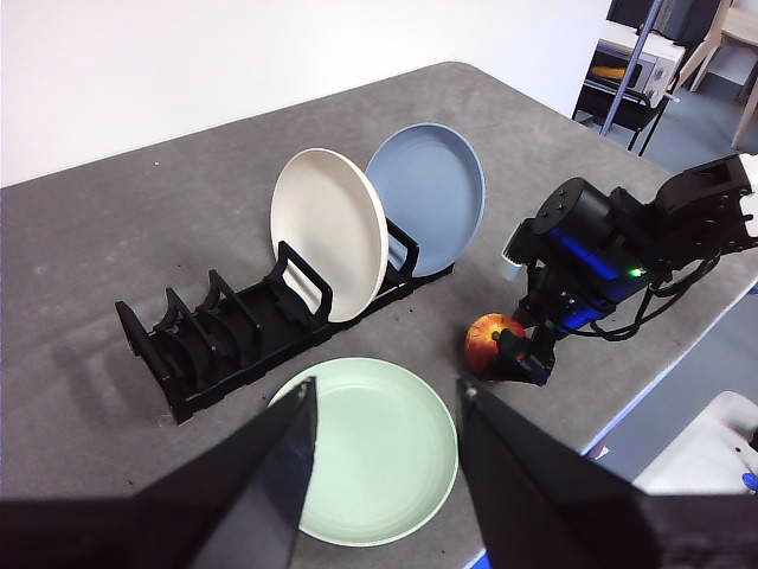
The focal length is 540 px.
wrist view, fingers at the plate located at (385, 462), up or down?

Looks like down.

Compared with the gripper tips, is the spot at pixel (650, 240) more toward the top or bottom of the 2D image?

The spot at pixel (650, 240) is closer to the top edge than the gripper tips.

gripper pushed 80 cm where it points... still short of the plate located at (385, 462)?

No

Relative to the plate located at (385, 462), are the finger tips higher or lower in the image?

The finger tips are higher in the image.

